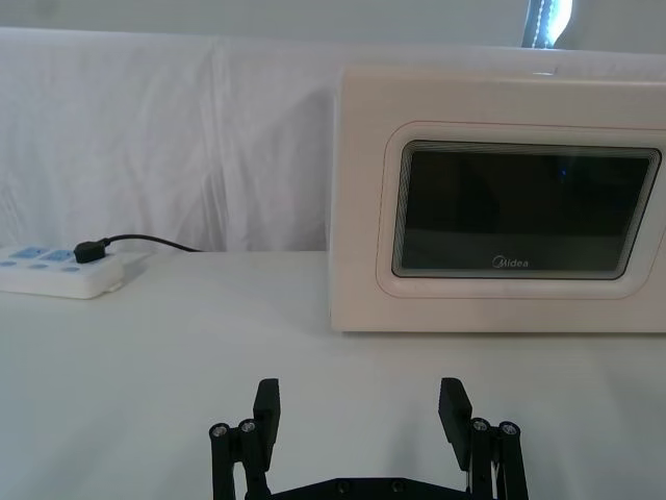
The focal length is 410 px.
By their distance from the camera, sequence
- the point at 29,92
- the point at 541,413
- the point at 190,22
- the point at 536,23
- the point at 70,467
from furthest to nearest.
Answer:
the point at 536,23 → the point at 190,22 → the point at 29,92 → the point at 541,413 → the point at 70,467

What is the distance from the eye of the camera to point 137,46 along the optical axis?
0.574m

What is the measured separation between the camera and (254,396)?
334mm

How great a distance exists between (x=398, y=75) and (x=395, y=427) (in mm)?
267

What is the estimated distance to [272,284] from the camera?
0.525 metres

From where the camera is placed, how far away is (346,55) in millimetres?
605

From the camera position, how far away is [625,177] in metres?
0.359

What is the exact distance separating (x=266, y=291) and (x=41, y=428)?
0.260 m

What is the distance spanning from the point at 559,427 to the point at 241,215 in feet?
1.704

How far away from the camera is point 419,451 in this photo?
28.6cm

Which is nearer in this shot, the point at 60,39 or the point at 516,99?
the point at 516,99

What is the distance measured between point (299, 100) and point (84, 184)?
356 mm

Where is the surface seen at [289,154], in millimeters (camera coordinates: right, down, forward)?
(-73, -147, 641)

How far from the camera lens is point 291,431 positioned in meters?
0.301

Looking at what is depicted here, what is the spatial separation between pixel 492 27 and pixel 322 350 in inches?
30.12

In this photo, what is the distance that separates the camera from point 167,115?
1.991ft

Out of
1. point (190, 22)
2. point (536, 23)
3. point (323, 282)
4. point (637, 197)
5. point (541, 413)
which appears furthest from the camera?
point (536, 23)

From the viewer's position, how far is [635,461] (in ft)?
0.921

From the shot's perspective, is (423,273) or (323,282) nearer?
(423,273)

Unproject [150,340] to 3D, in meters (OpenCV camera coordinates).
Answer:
(-0.184, 0.089, 0.405)

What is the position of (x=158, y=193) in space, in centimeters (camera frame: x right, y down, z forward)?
(-28.0, -8.9, 64.7)

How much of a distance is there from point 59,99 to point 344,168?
49.7cm
